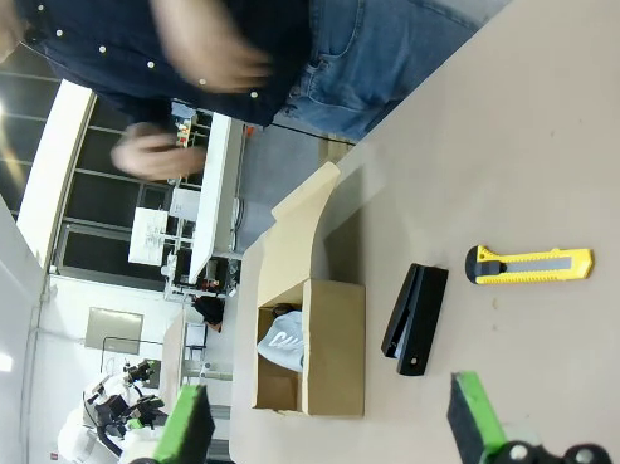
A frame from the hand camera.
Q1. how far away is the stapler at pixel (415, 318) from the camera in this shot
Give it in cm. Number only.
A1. 46

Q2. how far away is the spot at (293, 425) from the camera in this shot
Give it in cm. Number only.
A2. 78

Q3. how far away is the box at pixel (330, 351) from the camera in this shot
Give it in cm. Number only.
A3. 58

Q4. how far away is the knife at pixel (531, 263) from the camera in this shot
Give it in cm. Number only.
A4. 36

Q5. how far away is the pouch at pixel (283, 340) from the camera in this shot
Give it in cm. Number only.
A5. 72

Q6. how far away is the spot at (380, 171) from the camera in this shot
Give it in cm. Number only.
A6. 65

